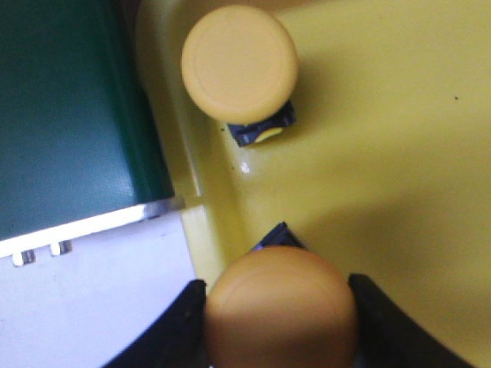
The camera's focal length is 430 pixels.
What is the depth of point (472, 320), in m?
0.219
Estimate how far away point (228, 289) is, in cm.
9.6
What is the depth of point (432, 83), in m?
0.219
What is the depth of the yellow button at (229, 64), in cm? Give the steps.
Physical size: about 3.8 cm
Endpoints: (182, 64), (297, 64)
Size in the image = 297 - 182 = 115 px
Depth = focal length * physical size / size in the image = 430 * 3.8 / 115 = 14.2 cm
